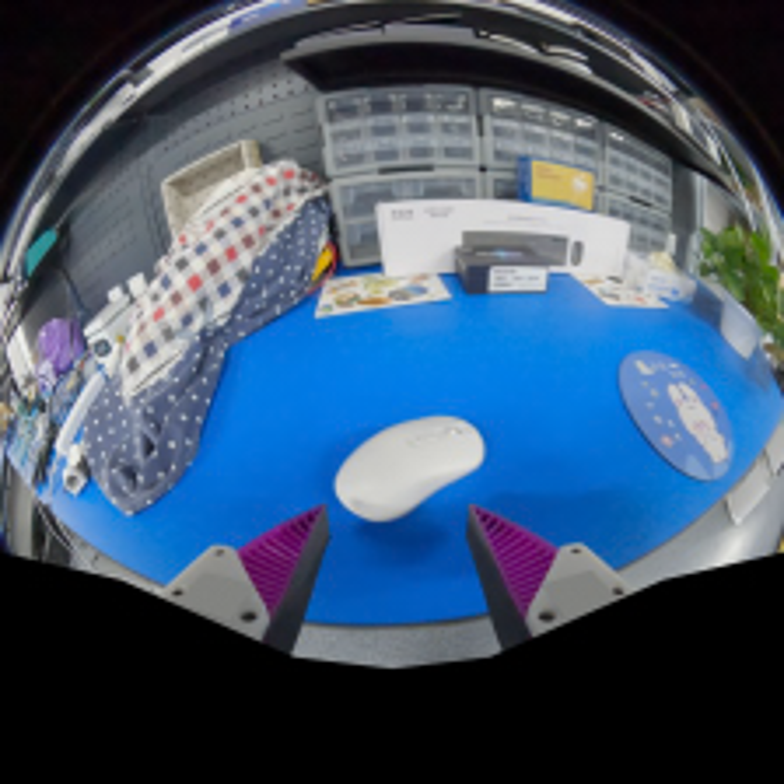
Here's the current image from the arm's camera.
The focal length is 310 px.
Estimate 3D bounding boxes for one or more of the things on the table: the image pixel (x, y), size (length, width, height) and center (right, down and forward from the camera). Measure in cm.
- white computer mouse: [400, 467], [11.3, 5.5, 3.6], [1.5, 5.6, 22.5] cm

